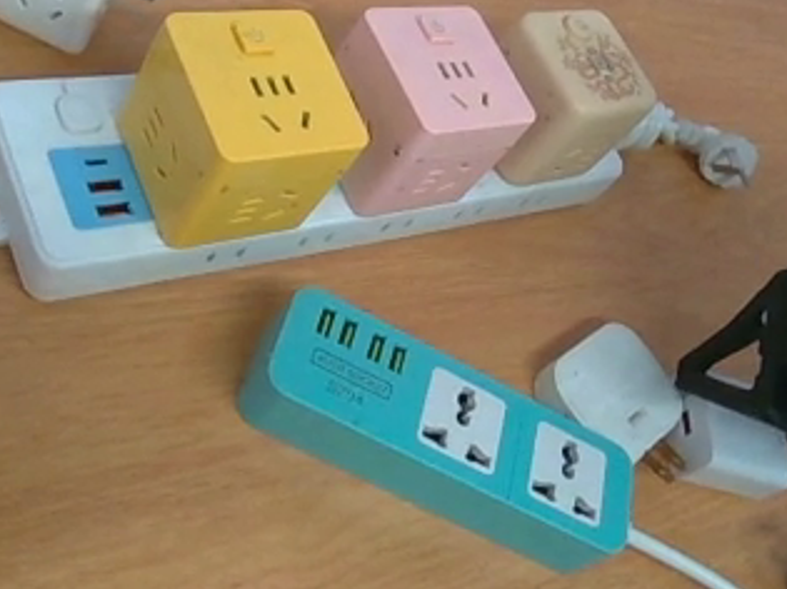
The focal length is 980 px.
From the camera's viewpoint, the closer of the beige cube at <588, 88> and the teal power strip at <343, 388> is the teal power strip.
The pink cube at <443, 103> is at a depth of 363 millimeters.
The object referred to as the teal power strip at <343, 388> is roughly 160 millimeters long.
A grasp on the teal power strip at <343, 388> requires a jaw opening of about 55 millimeters.
